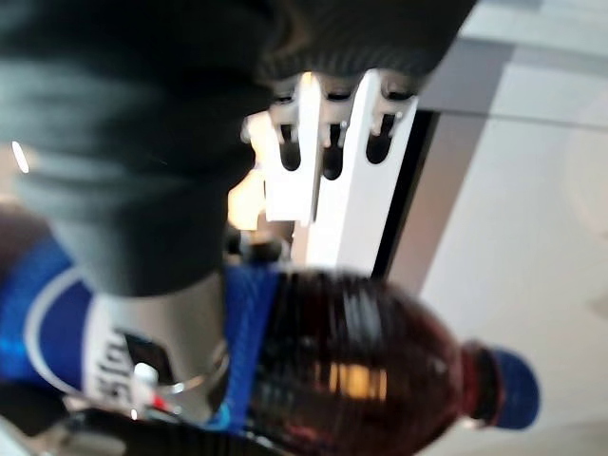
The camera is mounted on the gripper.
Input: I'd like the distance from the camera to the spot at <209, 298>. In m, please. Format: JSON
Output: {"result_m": 0.078}
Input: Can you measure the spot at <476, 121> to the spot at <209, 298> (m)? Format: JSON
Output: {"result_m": 0.291}
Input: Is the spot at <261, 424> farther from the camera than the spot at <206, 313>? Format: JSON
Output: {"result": true}
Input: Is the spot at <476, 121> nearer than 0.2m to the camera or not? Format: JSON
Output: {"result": false}
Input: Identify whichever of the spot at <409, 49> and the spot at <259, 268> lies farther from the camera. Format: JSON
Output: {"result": "spot at <259, 268>"}
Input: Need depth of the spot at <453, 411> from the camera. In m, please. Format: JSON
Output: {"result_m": 0.110}
